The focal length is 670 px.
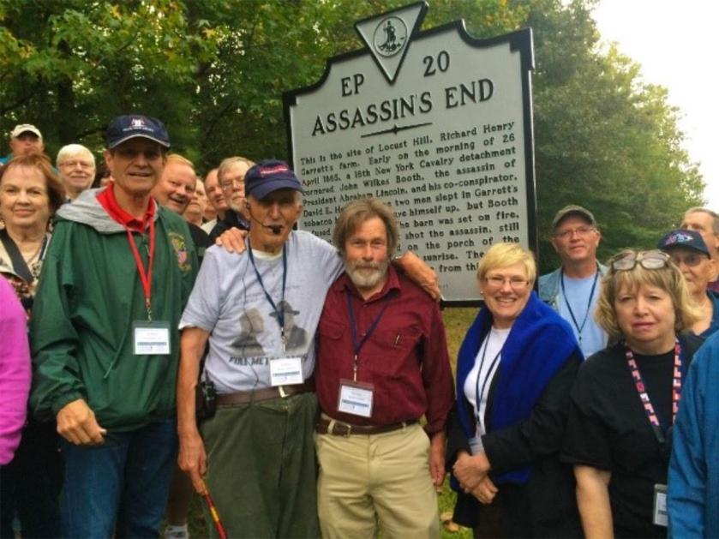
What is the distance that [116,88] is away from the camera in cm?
1009

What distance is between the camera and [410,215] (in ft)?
13.9

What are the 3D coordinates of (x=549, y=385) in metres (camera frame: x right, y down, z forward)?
(0.85, 0.52, 3.00)

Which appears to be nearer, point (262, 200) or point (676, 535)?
point (676, 535)

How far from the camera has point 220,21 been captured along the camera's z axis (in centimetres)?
1033

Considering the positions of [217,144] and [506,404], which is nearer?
[506,404]

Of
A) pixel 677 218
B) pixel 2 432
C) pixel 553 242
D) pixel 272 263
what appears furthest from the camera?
pixel 677 218

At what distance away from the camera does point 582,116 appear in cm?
2178

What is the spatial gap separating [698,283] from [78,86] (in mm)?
9486

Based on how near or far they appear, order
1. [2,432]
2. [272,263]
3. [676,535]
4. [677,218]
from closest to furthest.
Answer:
[676,535]
[2,432]
[272,263]
[677,218]

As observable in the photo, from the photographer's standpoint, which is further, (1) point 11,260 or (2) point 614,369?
(1) point 11,260

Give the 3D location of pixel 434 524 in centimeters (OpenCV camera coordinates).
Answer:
(35, 121, 320)

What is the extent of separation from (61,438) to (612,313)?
8.58ft

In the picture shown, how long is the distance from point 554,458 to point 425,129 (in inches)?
82.3

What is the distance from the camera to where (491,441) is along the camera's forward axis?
3021mm

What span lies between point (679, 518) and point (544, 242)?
22.4 metres

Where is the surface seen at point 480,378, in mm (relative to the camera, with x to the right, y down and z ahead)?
(568, 512, 3160)

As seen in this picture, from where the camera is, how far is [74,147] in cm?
534

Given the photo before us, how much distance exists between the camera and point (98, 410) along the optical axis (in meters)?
2.93

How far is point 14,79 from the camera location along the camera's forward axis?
32.6ft

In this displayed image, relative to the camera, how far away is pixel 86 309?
2983 mm

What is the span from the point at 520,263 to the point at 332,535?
5.13ft

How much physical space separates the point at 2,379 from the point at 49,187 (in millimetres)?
1093
